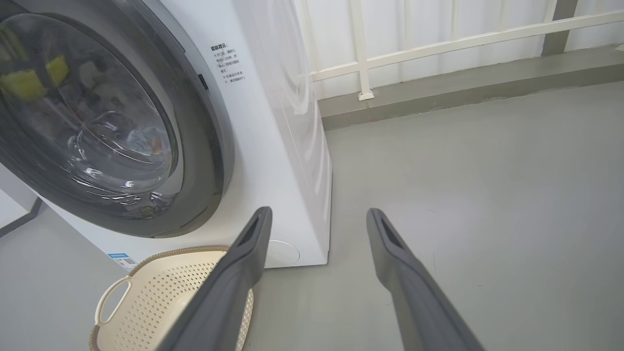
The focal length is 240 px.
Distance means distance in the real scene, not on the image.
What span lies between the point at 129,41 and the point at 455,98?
106.6 centimetres

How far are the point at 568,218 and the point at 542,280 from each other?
178mm

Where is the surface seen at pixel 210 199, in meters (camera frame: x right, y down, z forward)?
(-0.156, 0.035, 0.370)

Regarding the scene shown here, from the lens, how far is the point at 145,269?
1.734 feet

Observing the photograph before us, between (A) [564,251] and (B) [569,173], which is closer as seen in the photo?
(A) [564,251]

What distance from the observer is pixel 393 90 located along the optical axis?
108.9cm

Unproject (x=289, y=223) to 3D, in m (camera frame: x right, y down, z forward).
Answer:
(-0.041, 0.087, 0.450)

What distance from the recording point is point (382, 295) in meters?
0.454

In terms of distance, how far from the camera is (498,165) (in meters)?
0.645

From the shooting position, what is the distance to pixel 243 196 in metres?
0.418

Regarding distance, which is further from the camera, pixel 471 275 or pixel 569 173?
pixel 569 173

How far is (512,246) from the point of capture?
45.8 cm

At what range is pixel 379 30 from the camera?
96.7 cm

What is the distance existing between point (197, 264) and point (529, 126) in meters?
1.060

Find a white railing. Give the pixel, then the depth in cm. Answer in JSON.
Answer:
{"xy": [439, 48], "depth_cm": 96.8}

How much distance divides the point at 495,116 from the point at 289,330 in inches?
37.94

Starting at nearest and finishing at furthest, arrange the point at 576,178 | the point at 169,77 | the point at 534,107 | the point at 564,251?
the point at 169,77 < the point at 564,251 < the point at 576,178 < the point at 534,107

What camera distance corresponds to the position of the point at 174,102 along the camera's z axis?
28.2 cm
